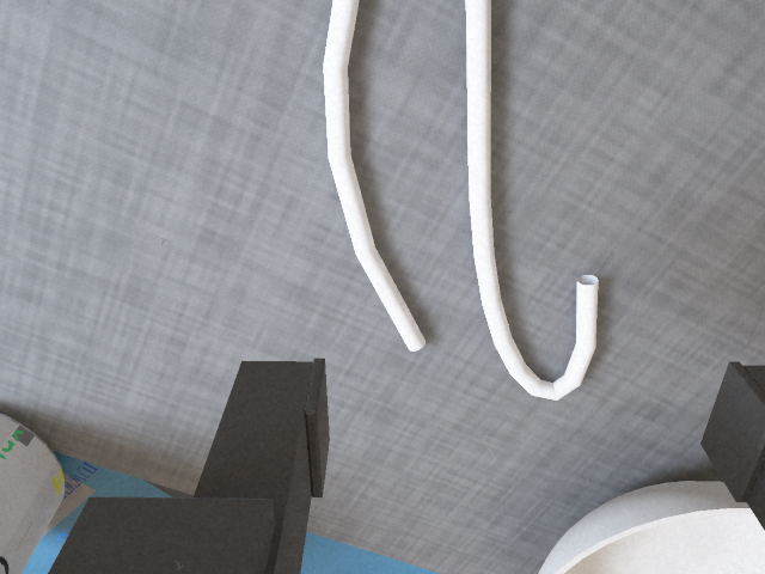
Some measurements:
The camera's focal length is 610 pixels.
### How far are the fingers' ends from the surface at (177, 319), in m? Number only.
0.142

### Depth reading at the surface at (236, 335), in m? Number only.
0.218

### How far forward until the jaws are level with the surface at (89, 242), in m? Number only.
0.092

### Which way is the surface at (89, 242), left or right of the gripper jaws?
left

